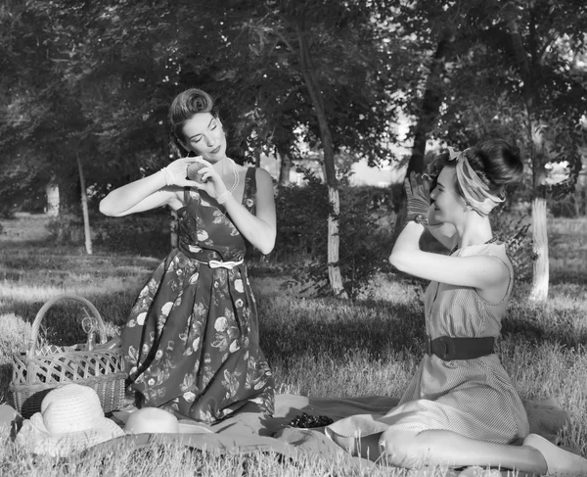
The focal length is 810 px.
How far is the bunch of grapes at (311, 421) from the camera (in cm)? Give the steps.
Edges: (291, 419), (333, 422)
True size ≈ 21.7 cm
Size in pixels = sqrt((333 - 291)^2 + (422 - 419)^2) = 42 px
Depth = focal length * true size / size in pixels = 810 * 21.7 / 42 = 418.5 cm
